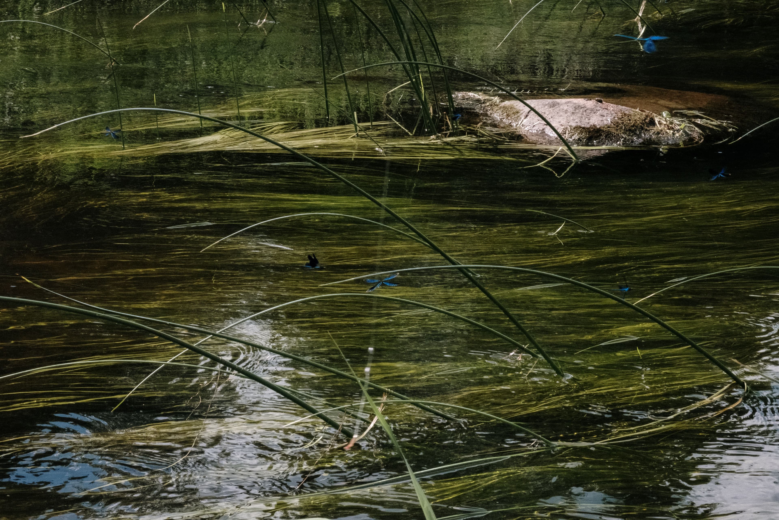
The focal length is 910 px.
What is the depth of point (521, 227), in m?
0.56
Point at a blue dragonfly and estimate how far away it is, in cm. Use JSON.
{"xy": [647, 42], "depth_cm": 99.0}
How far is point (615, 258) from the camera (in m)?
0.53
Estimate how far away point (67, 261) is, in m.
0.53
